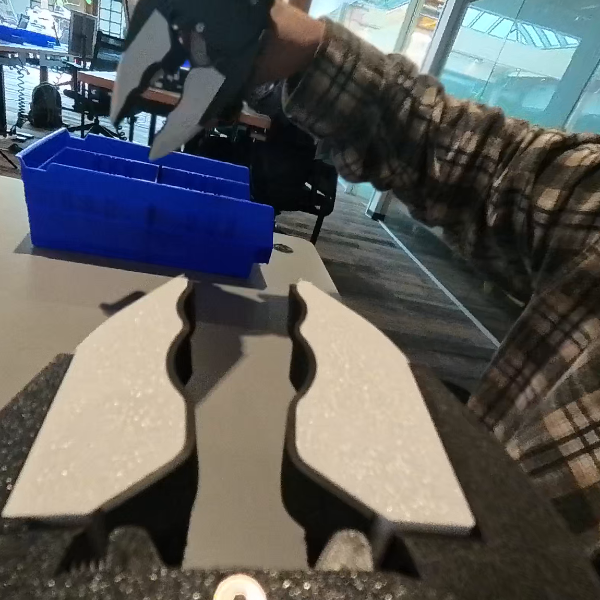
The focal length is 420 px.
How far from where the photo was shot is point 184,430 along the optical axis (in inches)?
2.85

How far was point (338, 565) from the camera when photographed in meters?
0.06

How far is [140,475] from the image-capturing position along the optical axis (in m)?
0.06

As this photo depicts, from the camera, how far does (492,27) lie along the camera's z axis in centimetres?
326.7

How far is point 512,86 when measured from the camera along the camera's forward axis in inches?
115.28

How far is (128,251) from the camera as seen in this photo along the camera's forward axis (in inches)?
19.22

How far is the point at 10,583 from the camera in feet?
0.16

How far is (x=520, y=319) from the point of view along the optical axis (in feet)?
1.32

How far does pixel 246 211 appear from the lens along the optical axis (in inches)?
19.31
